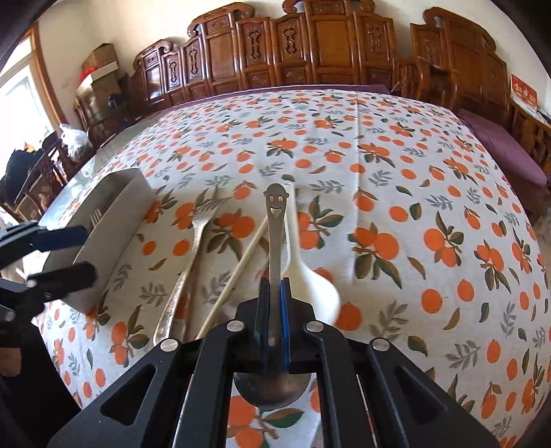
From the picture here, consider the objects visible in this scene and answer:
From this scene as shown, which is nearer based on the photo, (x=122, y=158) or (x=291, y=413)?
(x=291, y=413)

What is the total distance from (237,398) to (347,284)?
4.63 inches

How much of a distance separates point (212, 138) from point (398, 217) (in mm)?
351

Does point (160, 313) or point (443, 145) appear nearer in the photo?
point (160, 313)

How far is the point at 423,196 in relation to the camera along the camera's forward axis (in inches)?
7.64

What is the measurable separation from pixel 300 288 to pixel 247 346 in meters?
0.087

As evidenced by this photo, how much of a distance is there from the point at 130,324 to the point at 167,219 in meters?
0.136

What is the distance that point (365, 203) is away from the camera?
0.664ft

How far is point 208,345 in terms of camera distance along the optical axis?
65 millimetres

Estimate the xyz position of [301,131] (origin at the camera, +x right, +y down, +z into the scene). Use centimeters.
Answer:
(4.5, -16.8, 32.4)

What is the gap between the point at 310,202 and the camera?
21.5 centimetres

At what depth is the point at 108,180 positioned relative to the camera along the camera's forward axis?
0.889 feet

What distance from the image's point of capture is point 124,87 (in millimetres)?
1284

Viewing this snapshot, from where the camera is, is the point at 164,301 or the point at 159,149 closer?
the point at 164,301

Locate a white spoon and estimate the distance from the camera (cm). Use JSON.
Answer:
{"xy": [310, 286], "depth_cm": 15.0}

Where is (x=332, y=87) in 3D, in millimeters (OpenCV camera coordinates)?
(290, -727, 853)

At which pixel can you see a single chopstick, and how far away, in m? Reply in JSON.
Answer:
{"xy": [236, 275], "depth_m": 0.172}

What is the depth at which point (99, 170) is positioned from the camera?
0.478 metres

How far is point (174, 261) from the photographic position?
0.647 feet

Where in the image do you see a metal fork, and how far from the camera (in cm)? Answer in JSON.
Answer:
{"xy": [198, 231], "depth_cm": 21.6}

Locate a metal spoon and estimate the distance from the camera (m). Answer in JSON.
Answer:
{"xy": [276, 214], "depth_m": 0.152}
